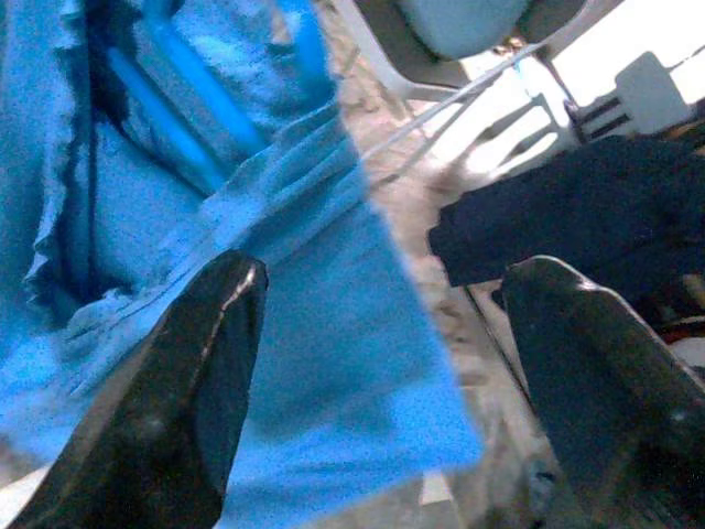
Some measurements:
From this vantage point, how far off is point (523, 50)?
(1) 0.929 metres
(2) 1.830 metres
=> 1
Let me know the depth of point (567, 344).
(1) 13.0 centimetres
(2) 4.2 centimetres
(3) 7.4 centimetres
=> 3
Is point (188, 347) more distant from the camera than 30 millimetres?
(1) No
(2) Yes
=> 2
